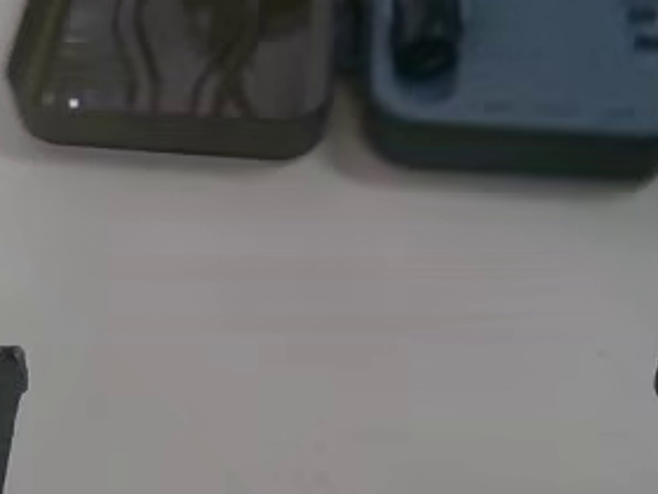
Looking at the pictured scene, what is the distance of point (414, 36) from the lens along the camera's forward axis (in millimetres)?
228

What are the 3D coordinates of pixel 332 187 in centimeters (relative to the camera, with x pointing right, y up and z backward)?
(0.1, 1.5, -23.4)

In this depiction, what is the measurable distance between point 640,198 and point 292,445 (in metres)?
0.11

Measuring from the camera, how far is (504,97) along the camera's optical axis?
22.9 centimetres

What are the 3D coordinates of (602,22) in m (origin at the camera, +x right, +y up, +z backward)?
(0.070, 0.057, -0.248)

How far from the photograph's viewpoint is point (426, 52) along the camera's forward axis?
23.1 centimetres

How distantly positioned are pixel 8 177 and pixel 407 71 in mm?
103

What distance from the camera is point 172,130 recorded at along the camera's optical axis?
233mm

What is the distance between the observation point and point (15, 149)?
23.7cm

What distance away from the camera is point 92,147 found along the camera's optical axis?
0.781 ft

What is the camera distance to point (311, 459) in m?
0.19

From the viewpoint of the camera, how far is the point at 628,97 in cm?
23.2

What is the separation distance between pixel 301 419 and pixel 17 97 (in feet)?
0.37

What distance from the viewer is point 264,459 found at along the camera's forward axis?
0.18 m

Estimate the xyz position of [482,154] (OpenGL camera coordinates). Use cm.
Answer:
(3.7, 2.2, -23.2)

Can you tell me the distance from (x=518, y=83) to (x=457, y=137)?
0.068 feet
